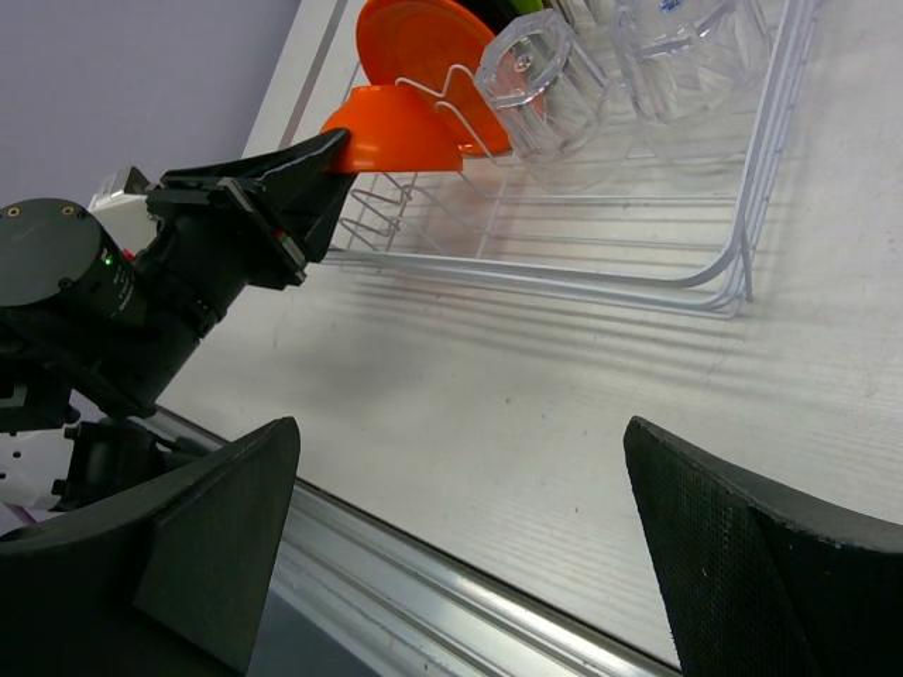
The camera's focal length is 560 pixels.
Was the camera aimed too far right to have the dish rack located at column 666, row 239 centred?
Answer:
no
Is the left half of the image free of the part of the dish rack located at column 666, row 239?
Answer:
yes
